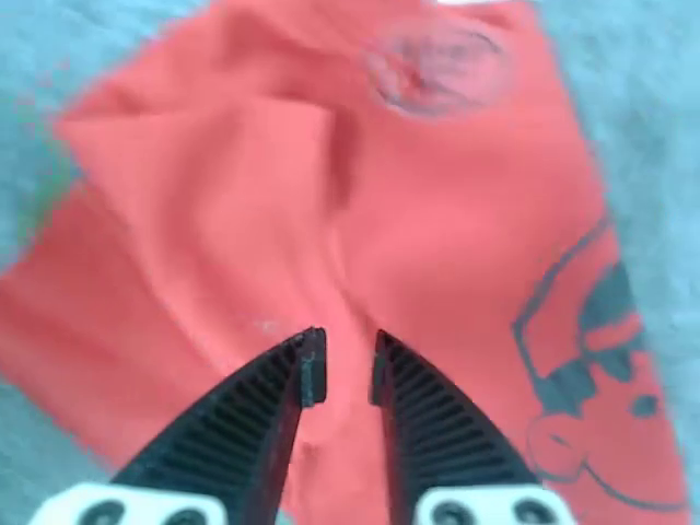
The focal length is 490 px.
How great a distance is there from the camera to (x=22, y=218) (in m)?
0.157

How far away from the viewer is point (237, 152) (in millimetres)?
154

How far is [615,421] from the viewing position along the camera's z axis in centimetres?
19.2

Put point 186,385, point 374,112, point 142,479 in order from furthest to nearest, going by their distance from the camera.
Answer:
point 186,385 → point 374,112 → point 142,479

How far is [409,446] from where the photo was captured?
0.297 ft

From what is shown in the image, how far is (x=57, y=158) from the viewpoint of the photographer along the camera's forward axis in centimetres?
15.2

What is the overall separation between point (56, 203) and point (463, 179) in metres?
0.130

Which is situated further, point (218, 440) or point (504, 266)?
point (504, 266)

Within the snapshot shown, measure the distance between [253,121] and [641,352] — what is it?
159 mm

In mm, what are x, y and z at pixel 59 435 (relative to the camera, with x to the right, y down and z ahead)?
(-113, 65, 186)

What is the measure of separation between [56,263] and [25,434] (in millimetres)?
74

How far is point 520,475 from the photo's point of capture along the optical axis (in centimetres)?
8.3

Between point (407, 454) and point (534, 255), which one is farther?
point (534, 255)

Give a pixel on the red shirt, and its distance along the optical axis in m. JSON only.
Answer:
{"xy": [438, 165], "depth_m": 0.158}

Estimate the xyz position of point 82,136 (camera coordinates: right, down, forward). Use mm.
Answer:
(-84, -38, 149)

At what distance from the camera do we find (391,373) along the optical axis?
115 mm

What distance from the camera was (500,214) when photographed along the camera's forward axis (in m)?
0.163

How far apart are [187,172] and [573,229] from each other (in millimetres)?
127
